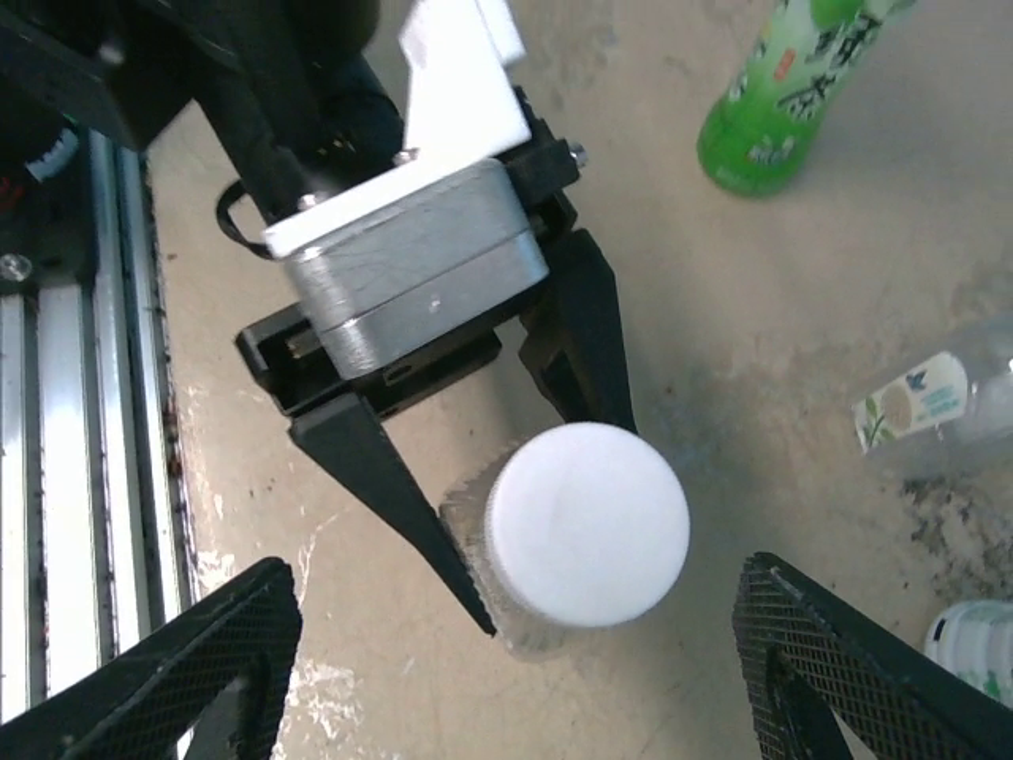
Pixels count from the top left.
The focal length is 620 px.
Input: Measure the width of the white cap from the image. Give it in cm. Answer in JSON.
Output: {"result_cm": 3.9}
